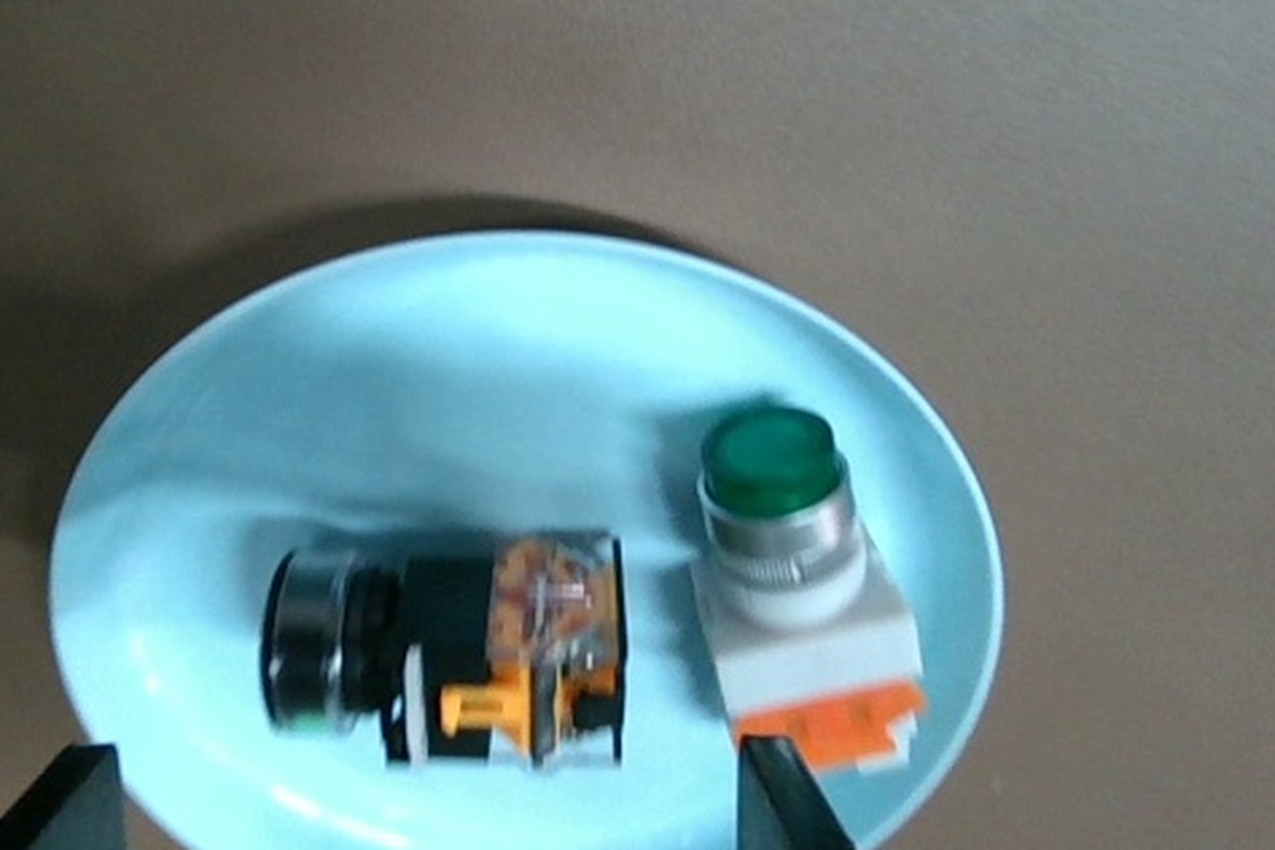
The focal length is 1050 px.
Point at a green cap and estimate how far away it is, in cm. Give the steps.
Pixel: (770, 461)
Edges: (706, 476), (835, 447)
Size in pixels = √((835 - 706)² + (476 - 447)²) = 132 px
True size ≈ 2.3 cm
Distance from the camera = focal length × true size / size in pixels = 1050 × 2.3 / 132 = 18.3 cm
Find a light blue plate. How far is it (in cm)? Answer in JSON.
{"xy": [466, 380], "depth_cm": 19.6}
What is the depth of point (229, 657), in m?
0.228
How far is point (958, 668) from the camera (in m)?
0.210
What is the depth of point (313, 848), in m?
0.249
